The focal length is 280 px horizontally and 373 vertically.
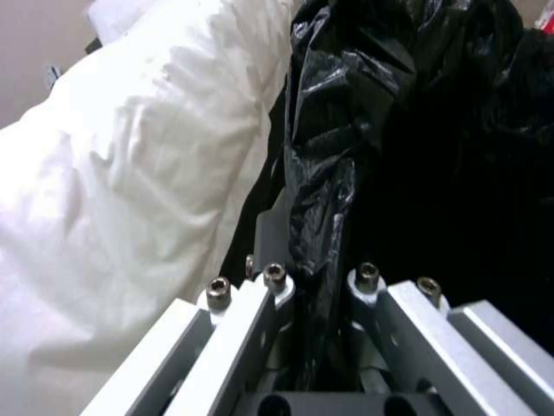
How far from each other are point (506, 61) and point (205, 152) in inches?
13.80

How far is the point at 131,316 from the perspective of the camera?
0.281 metres

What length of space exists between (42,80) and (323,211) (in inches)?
106.58

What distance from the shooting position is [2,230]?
234mm

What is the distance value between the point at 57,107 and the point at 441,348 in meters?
0.393

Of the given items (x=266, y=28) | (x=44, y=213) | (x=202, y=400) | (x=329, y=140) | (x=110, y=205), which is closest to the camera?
(x=202, y=400)

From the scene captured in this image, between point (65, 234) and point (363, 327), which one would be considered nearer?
point (363, 327)

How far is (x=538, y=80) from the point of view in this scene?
0.148 metres

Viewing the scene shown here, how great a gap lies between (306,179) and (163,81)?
0.341 m

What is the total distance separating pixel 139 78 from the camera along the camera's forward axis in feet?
1.190

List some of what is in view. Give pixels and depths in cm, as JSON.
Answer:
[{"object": "glossy bag", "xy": [345, 144], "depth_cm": 11.3}]

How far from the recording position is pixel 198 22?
475 millimetres

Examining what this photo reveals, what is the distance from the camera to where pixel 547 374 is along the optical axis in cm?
6.3

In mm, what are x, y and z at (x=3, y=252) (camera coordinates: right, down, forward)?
(-225, 28, 229)

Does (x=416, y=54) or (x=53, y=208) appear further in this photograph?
(x=53, y=208)

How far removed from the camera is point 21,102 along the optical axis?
2.064m

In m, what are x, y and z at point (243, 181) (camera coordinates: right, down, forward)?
(-0.058, -0.034, 0.495)

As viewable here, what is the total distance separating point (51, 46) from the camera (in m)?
1.960
